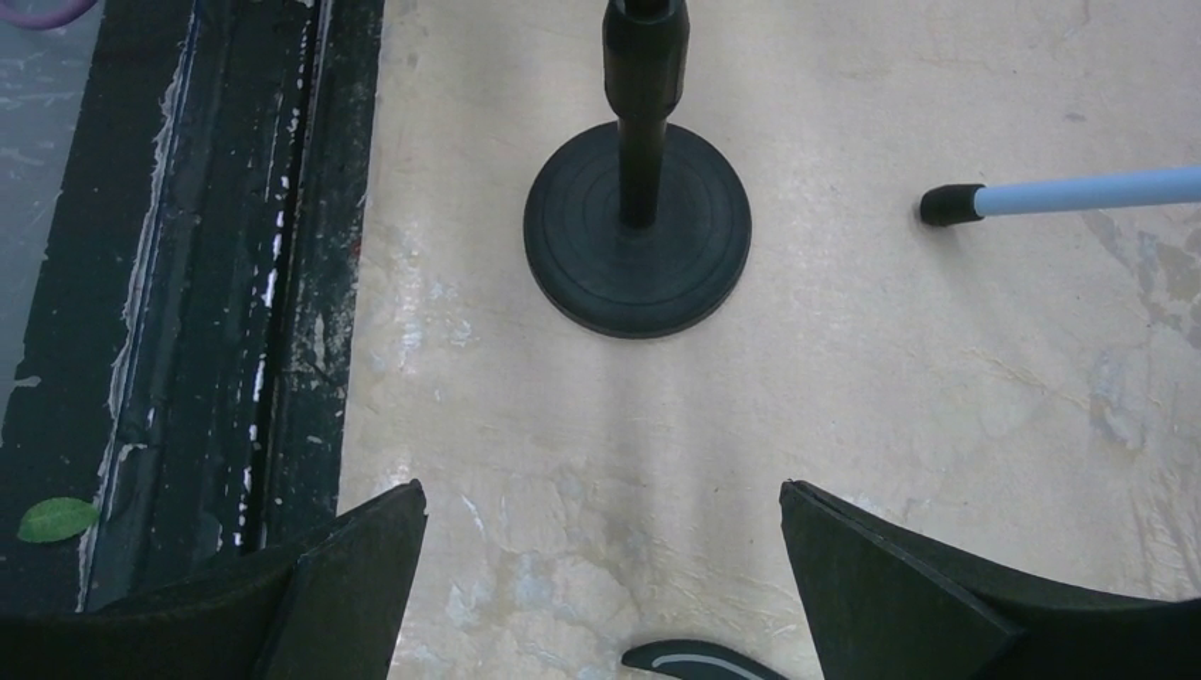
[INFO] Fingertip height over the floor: 0.131 m
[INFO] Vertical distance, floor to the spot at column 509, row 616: 0.000 m
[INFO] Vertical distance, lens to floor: 0.281 m
